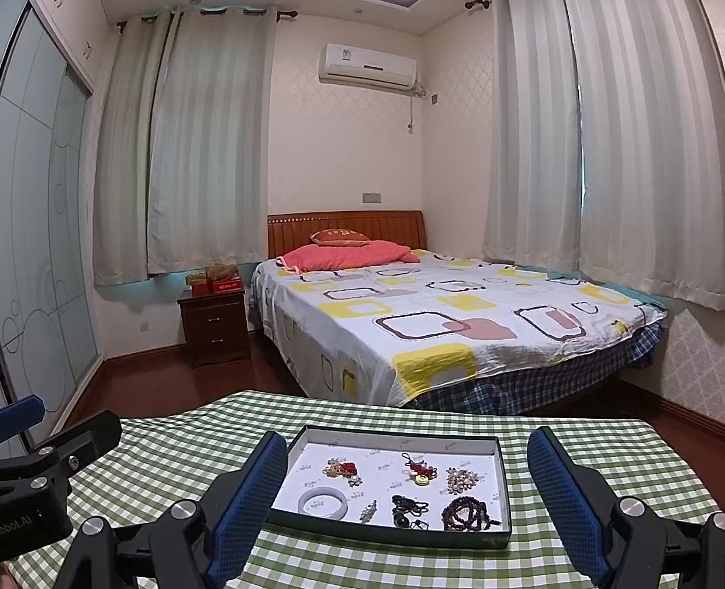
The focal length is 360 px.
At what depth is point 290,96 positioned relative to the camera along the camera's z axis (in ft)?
8.483

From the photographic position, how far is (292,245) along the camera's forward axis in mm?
2720

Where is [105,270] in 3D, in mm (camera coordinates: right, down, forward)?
(-1884, -242, 2132)

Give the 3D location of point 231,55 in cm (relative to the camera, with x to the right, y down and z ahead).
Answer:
(-107.3, -188.1, 221.9)

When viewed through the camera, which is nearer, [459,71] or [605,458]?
[605,458]

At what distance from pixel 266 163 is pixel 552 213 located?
1.966 metres

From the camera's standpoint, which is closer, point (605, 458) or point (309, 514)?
point (309, 514)

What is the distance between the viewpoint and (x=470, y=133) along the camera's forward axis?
2521 millimetres

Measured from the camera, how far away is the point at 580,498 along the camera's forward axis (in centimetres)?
6.7

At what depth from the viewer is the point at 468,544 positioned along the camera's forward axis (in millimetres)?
332

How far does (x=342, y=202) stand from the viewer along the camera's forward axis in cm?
292.9

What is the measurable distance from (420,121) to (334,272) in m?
1.845

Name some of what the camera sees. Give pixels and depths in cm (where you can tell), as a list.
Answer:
- dark bead bracelet (467, 516)
- pale jade bangle (320, 500)
- shallow dark-rimmed tray (392, 531): 34.9 cm

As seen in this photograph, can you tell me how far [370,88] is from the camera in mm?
2829

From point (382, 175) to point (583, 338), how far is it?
7.829 ft

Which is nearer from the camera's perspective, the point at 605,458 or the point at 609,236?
the point at 605,458

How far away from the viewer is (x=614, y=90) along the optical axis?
131.9cm

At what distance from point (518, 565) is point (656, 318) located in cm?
149.7
